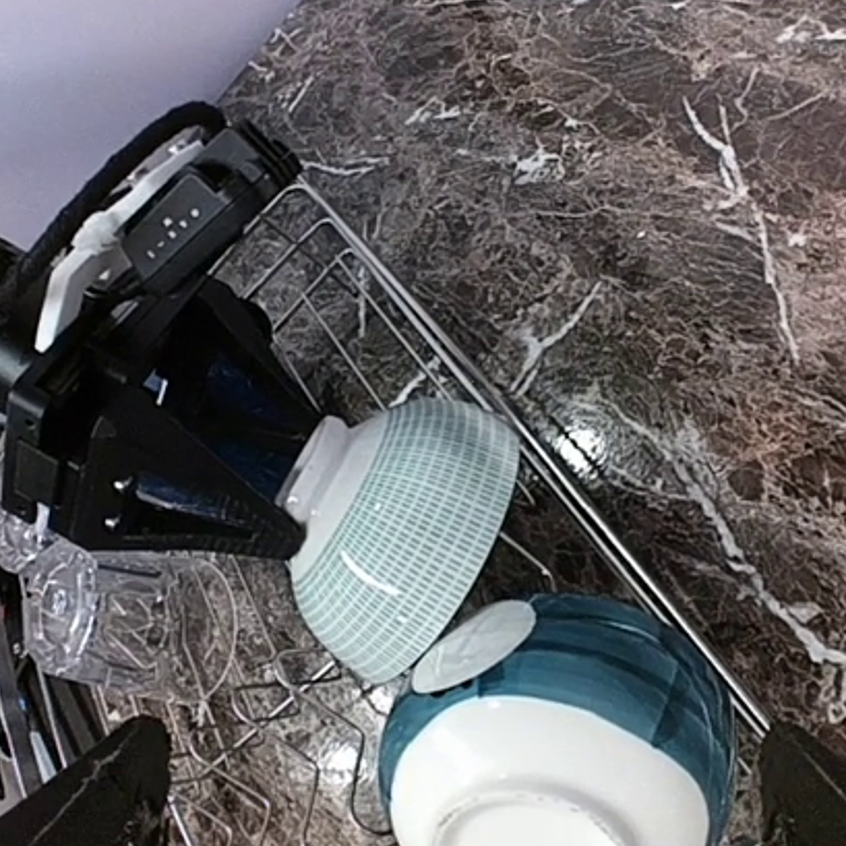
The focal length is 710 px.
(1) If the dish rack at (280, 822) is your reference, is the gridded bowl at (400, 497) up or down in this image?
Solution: Up.
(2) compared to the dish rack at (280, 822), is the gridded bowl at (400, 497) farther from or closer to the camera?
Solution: Closer.
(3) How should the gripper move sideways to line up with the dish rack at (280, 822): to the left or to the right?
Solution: Left.
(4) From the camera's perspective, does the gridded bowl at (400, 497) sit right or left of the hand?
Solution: Left.
